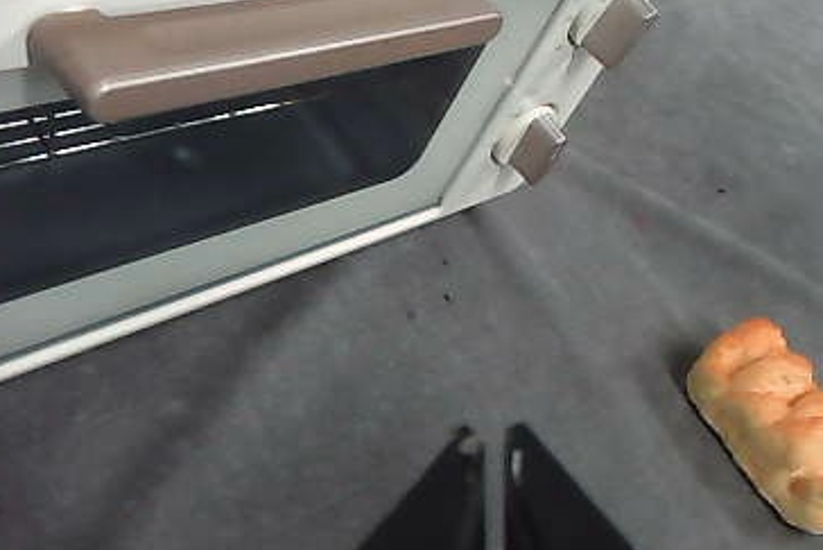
For alignment with the oven near 98,7, how should the TCP move sideways and vertically in the tool frame?
1. right 93 millimeters; down 32 millimeters 2. left 93 millimeters; up 32 millimeters 3. left 93 millimeters; down 32 millimeters 4. right 93 millimeters; up 32 millimeters
2
